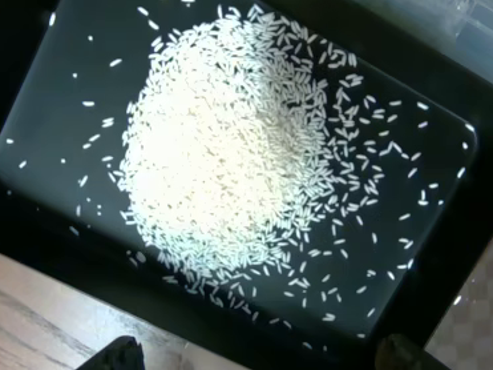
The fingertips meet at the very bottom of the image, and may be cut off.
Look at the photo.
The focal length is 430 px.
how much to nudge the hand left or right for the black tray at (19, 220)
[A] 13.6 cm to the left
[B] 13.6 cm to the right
A
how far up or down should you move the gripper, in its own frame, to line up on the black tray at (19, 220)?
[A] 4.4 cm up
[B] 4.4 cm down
B
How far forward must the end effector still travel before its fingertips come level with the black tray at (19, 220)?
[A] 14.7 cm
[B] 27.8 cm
A
